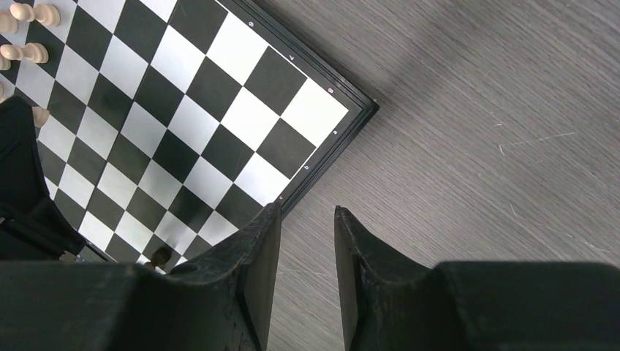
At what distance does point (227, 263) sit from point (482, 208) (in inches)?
8.68

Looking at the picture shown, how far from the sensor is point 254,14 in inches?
8.42

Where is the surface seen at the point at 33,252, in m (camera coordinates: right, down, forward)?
(-0.179, 0.049, 0.202)

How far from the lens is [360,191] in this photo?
0.26m

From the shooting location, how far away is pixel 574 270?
33 millimetres

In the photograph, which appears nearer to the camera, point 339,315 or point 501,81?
point 501,81

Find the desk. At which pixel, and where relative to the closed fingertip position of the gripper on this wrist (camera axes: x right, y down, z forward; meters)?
(476, 146), offset (0.121, -0.038, 0.076)

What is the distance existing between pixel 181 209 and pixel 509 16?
11.42 inches

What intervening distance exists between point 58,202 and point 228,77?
24.7 centimetres

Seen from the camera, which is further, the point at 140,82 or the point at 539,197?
the point at 140,82

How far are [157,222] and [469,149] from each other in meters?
0.28

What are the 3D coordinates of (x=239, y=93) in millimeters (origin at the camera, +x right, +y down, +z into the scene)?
(-54, -62, 235)

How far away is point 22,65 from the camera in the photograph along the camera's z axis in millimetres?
277

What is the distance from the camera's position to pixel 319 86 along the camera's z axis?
0.717ft

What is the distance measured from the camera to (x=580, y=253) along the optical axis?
0.765 ft

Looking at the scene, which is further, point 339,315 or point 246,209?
point 339,315

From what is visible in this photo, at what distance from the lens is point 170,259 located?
316 millimetres

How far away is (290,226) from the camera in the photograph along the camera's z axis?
11.38 inches
